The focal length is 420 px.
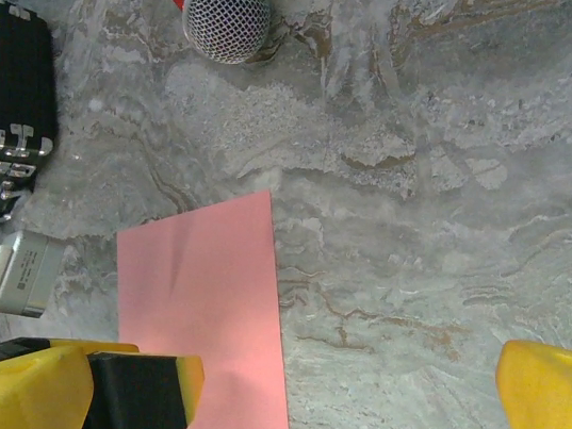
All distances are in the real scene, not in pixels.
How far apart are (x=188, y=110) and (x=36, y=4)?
458mm

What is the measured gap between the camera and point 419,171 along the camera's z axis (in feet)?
0.602

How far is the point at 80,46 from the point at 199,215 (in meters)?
0.310

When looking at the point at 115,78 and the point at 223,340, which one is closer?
the point at 223,340

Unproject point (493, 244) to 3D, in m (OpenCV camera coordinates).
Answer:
(0.081, 0.012, 0.161)

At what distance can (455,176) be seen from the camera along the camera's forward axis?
0.172 meters

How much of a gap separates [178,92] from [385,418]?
26.3 cm

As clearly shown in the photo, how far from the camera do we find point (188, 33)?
0.236m

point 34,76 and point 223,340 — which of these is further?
point 34,76

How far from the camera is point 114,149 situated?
0.390 m

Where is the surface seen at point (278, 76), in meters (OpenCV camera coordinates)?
(-0.004, -0.083, 0.247)

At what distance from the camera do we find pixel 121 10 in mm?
398

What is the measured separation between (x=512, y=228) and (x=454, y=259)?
2.6cm

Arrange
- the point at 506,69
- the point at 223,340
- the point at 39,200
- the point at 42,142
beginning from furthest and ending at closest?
1. the point at 39,200
2. the point at 42,142
3. the point at 223,340
4. the point at 506,69

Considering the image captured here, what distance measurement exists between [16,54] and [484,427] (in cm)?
58.2

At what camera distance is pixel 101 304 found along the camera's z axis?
1.285 feet

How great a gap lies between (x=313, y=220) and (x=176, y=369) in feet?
0.342

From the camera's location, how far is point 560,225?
0.146 metres

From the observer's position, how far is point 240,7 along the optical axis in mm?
218

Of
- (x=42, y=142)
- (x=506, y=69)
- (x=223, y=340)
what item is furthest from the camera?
(x=42, y=142)

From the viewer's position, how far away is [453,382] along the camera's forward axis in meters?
0.169

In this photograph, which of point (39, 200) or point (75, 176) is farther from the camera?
point (39, 200)

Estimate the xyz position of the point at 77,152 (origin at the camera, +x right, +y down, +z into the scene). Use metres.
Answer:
(-0.228, -0.068, 0.453)
